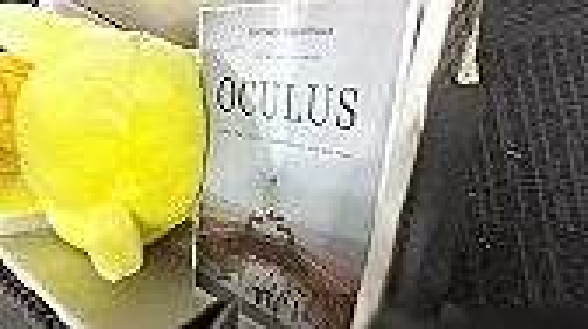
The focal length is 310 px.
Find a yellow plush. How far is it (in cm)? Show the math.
Position in the image: (131, 138)
Endpoints: (94, 26), (133, 271)
Size in the image = sqrt((133 - 94)^2 + (271 - 26)^2) = 248 px
True size: about 19.4 cm
Distance = focal length * true size / size in the image = 310 * 19.4 / 248 = 24.2 cm
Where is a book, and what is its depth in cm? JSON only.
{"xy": [320, 71], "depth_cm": 19.8}
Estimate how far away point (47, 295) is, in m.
0.245
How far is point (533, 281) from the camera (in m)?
0.234
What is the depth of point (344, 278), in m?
0.211
